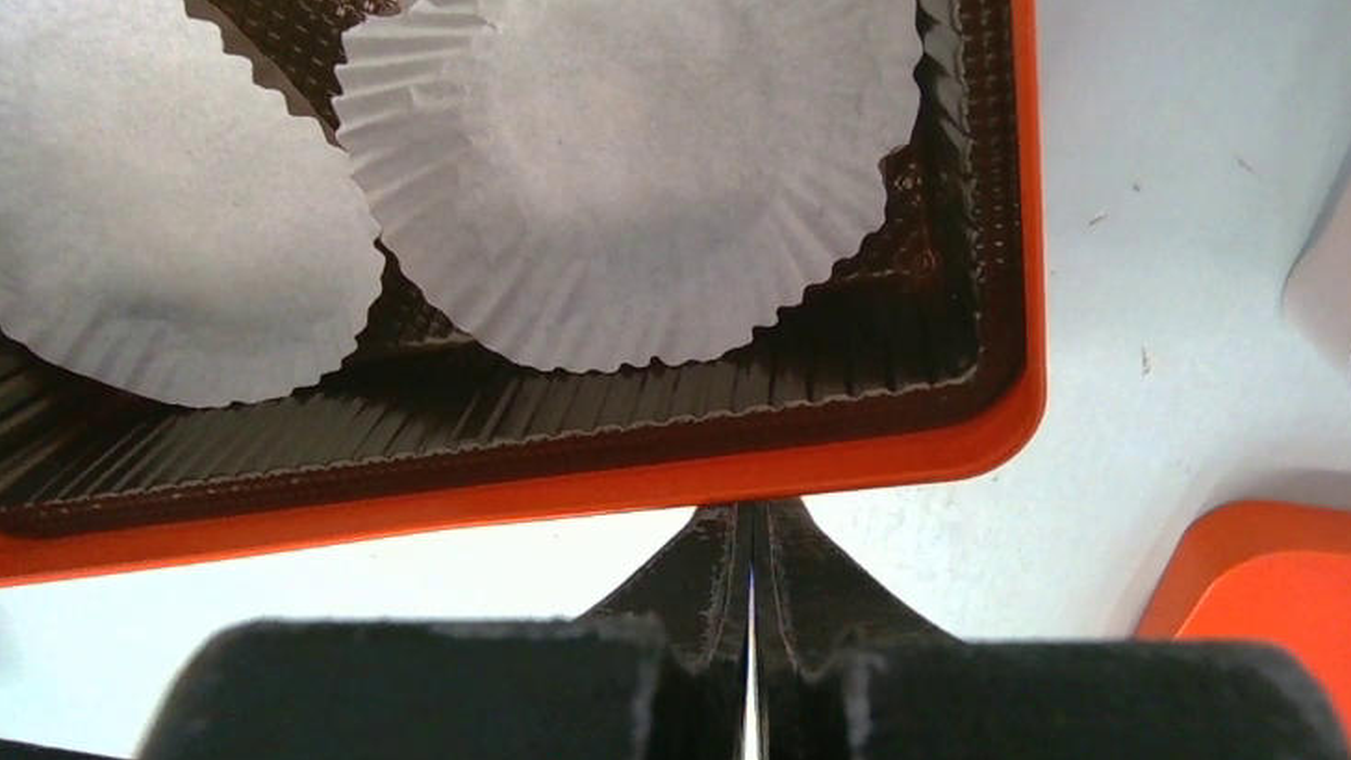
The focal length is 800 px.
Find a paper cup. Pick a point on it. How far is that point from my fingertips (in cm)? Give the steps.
Where the fingertips would meet: at (752, 473), depth ≈ 14.9 cm
Paper cup: at (625, 114), depth ≈ 14.1 cm
Ahead = object depth − fingertip depth = 14.1 − 14.9 = -0.8 cm
Right of the fingertips ≈ -2.2 cm
Down from the fingertips ≈ -6.4 cm
Total distance = √(ahead² + right² + down²) = √((-0.8)² + (-2.2)² + (-6.4)²) = 6.8 cm
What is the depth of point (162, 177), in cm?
15.1
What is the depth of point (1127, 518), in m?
0.183
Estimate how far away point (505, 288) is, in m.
0.149
